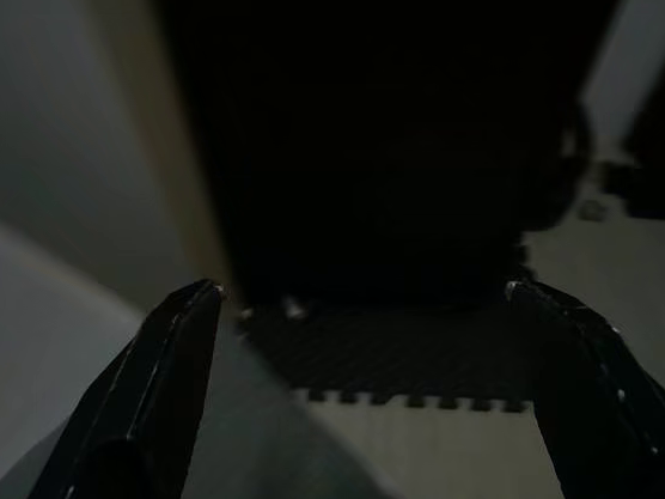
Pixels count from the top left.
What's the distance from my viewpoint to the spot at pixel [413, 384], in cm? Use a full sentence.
The range from the camera to the spot at pixel [413, 384] is 85.6 cm.

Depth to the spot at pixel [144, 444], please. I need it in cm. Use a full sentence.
From the viewpoint of this photo, the spot at pixel [144, 444] is 6.8 cm away.

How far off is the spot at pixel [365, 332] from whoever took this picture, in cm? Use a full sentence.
The camera is separated from the spot at pixel [365, 332] by 91.5 cm.

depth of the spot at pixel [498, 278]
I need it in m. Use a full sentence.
From the viewpoint of this photo, the spot at pixel [498, 278] is 0.874 m away.

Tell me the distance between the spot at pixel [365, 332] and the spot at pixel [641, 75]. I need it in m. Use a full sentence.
The direct distance between the spot at pixel [365, 332] and the spot at pixel [641, 75] works out to 0.722 m.

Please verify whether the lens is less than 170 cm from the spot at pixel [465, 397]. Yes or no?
yes

